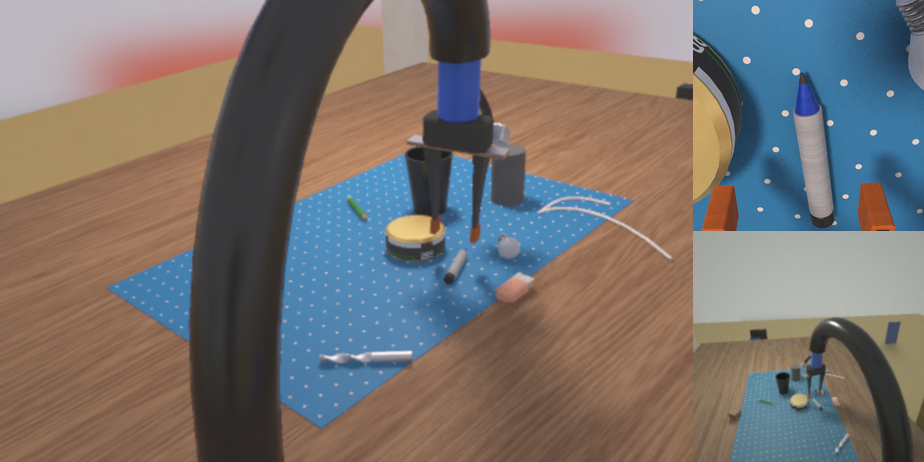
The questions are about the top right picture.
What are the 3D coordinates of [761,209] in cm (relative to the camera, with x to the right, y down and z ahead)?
(-2.8, 5.6, 20.0)

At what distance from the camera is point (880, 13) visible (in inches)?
5.54

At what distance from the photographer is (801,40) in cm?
14.6

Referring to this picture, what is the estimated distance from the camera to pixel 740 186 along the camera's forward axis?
190mm

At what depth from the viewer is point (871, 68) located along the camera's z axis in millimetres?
154

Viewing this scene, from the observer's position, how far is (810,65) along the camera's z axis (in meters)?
0.153

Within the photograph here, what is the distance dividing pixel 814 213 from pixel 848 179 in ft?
0.086

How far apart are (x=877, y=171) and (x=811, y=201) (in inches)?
1.56

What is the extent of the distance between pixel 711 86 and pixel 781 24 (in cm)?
4.1

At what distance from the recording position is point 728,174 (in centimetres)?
18.6

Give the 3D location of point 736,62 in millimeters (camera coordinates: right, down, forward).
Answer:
(-33, -24, 151)

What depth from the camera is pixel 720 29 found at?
0.143 m

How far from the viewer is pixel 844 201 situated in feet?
0.645

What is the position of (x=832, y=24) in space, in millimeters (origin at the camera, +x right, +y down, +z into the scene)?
(10, -39, 143)

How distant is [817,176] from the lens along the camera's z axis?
0.554 ft
